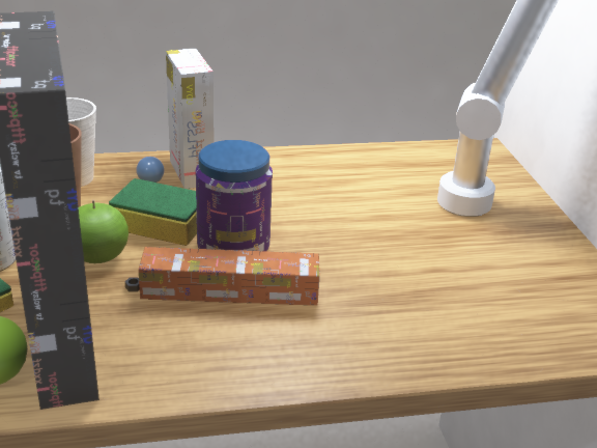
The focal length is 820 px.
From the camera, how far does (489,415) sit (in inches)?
53.52

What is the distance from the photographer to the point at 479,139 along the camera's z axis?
1.005 m

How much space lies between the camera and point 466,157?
1.031 meters

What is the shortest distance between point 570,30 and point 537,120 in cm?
14.3

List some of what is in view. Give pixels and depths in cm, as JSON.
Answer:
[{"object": "box", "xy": [43, 203], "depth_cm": 62.6}, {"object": "jar", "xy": [233, 196], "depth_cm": 88.8}]

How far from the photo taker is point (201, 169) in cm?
89.8

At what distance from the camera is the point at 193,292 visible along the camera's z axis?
0.871 metres

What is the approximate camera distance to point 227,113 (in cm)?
284.9

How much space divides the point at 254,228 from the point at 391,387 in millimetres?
249

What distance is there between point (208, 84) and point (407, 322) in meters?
0.392

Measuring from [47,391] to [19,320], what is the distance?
0.140 meters

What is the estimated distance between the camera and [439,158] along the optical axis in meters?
1.203

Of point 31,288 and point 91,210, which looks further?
point 91,210

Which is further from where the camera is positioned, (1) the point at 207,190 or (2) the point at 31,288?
(1) the point at 207,190

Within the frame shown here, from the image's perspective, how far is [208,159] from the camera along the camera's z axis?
0.897 m

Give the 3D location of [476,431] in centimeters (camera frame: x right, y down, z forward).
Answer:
(31.0, 36.2, 142.1)

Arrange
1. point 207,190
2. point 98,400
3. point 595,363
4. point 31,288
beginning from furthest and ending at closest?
1. point 207,190
2. point 595,363
3. point 98,400
4. point 31,288

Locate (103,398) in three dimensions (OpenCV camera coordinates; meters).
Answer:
(-0.179, 0.160, 0.745)
